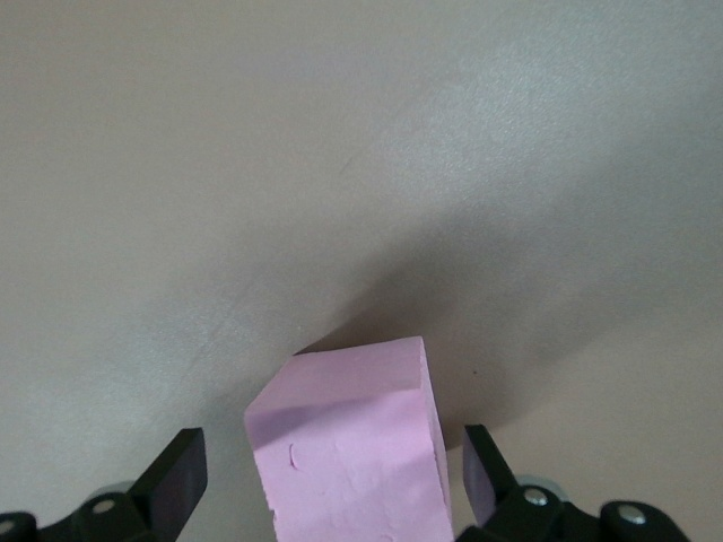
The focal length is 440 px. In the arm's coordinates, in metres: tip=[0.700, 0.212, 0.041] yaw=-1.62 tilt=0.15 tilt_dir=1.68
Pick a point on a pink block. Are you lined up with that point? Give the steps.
Pink block: pixel (345, 434)
Going straight down, the gripper lands at: (335, 431)
Gap right in the picture: about 0.008 m
Gap up in the picture: about 0.011 m
Picture right, in the arm's axes = (cos(yaw), sin(yaw)) = (cos(-1.62), sin(-1.62)) = (-0.049, -0.999)
Picture up, in the arm's axes = (-sin(yaw), cos(yaw)) = (0.999, -0.049)
Move = gap right * picture right + gap up * picture up = 0.008 * (-0.049, -0.999) + 0.011 * (0.999, -0.049) = (0.011, -0.009) m
Target = tip + move = (0.700, 0.212) + (0.011, -0.009) = (0.711, 0.203) m
Length of the move = sqrt(0.011^2 + (-0.009)^2) = 0.014 m
Lined up (within 0.02 m)? 0.014 < 0.02, so yes
